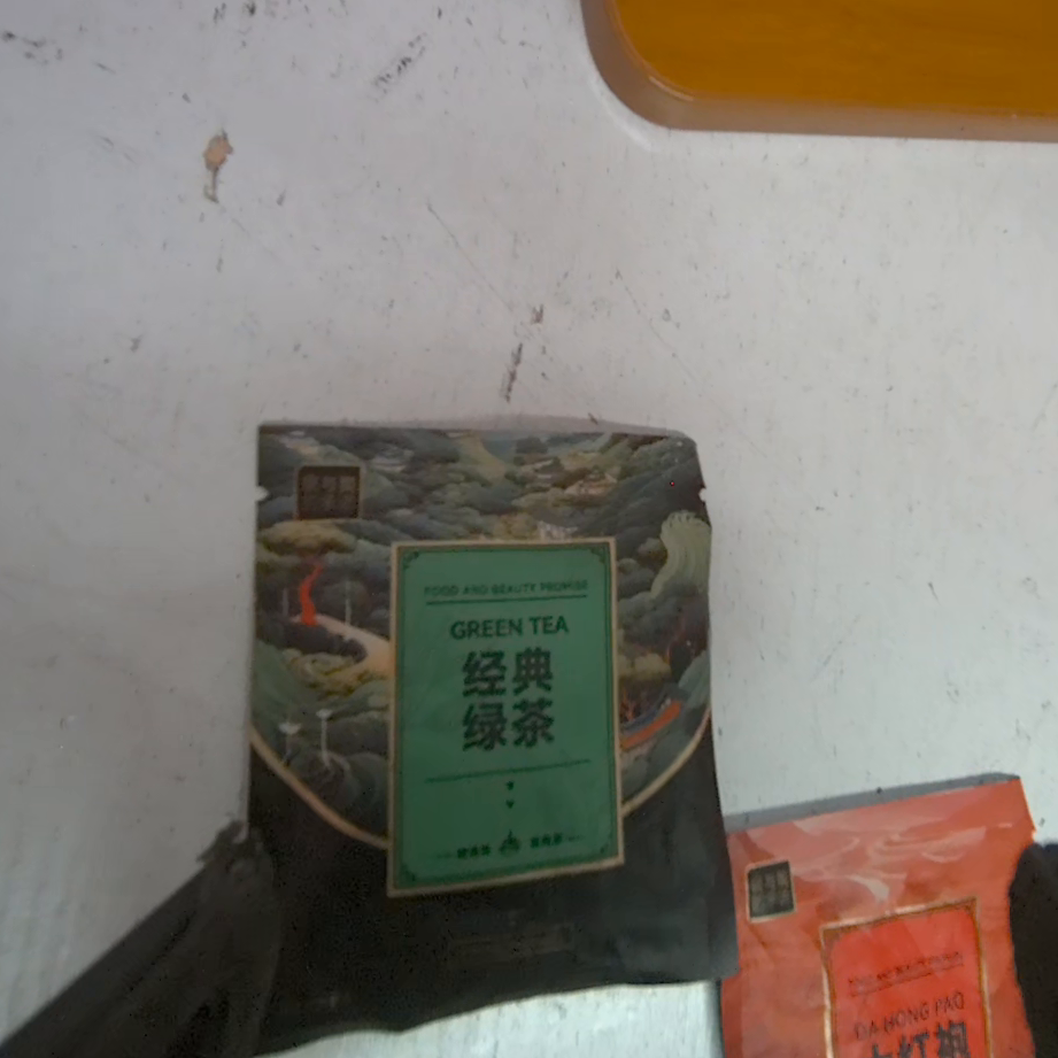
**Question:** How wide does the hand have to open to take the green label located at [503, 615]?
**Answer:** 1.5 in

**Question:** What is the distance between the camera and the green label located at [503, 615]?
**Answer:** 5.2 in

